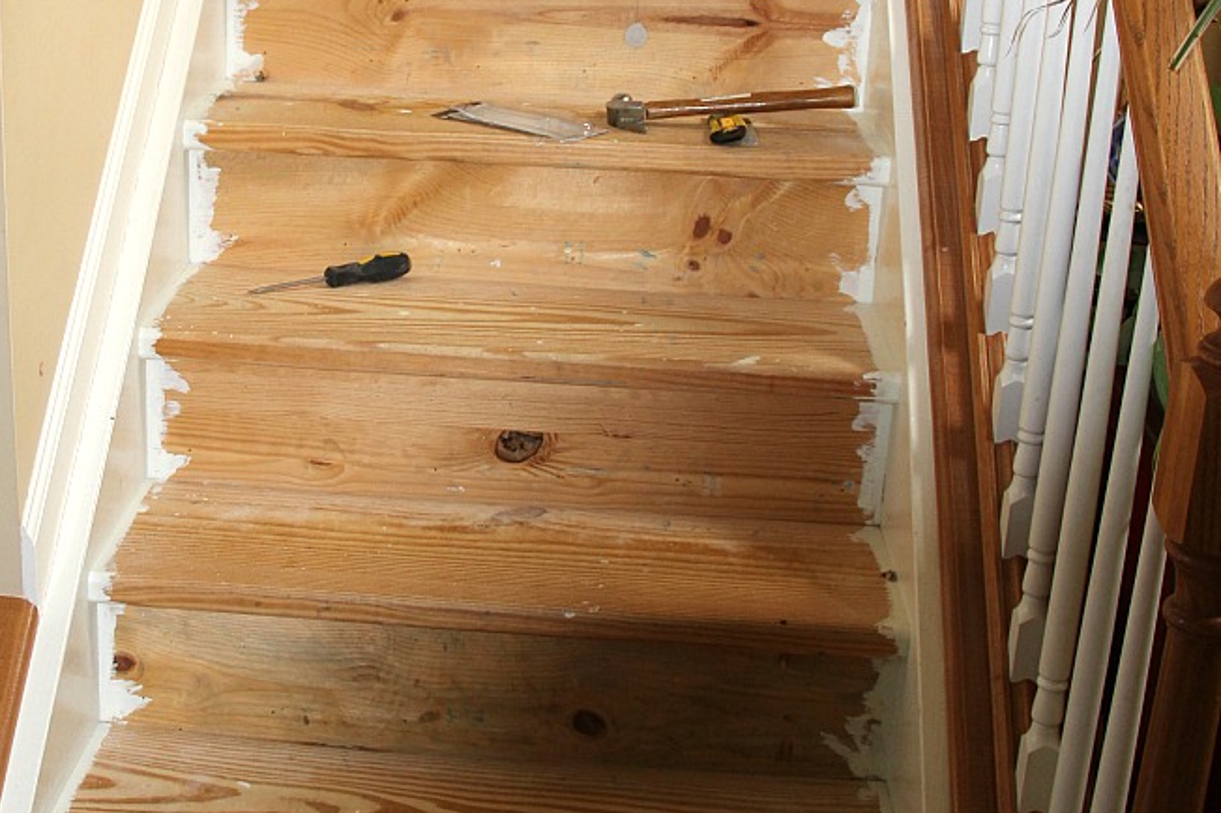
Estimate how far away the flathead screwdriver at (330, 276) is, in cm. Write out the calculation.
Opposite edges: (250, 296), (411, 261)
Actual span across the line of sight ≈ 20.5 cm
Span in the image = sqrt((411 - 250)^2 + (296 - 261)^2) = 165 px
Focal length ≈ 1610 px
Distance = focal length * actual span / span in the image = 1610 * 20.5 / 165 = 200.0 cm
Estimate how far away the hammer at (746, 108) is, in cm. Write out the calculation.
Opposite edges: (605, 114), (855, 103)
Actual span across the line of sight ≈ 32.8 cm
Span in the image = sqrt((855 - 605)^2 + (114 - 103)^2) = 250 px
Distance = focal length * actual span / span in the image = 1610 * 32.8 / 250 = 211.2 cm
